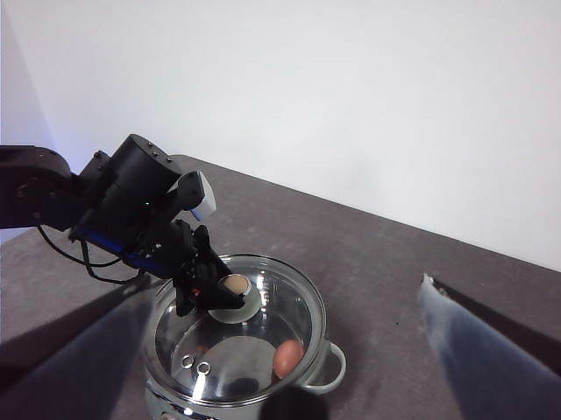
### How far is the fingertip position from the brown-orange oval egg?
43.1 centimeters

